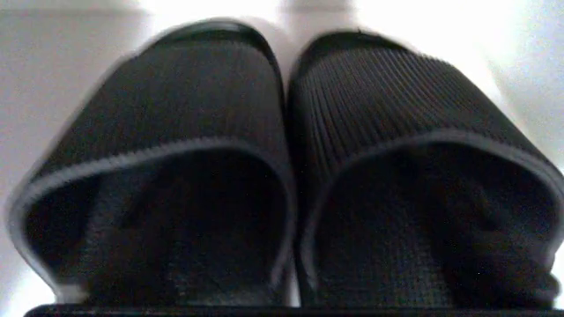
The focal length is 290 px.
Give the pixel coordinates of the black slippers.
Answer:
(194, 132)

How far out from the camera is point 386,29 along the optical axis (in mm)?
231

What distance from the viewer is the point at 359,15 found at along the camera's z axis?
0.235 meters

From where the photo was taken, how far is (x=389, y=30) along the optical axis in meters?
0.231

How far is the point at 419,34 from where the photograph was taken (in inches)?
8.93

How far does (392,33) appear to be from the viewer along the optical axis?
23.0cm
